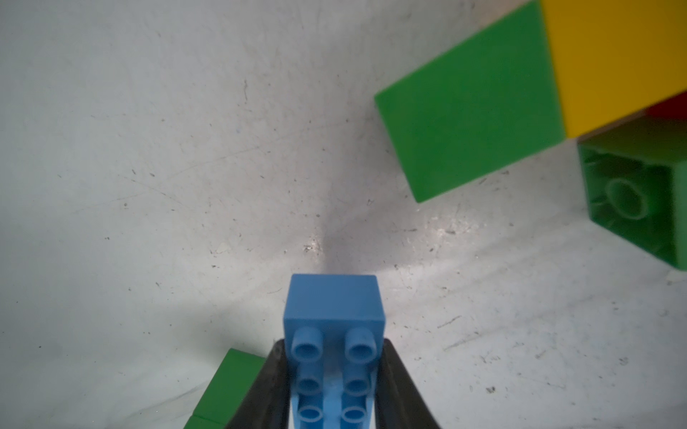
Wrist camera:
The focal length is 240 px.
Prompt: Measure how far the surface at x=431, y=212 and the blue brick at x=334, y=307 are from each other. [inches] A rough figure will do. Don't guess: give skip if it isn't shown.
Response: around 2 inches

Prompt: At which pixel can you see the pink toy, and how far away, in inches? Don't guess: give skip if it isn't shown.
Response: skip

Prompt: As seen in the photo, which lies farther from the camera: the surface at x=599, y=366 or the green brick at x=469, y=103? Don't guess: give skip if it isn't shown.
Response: the surface at x=599, y=366

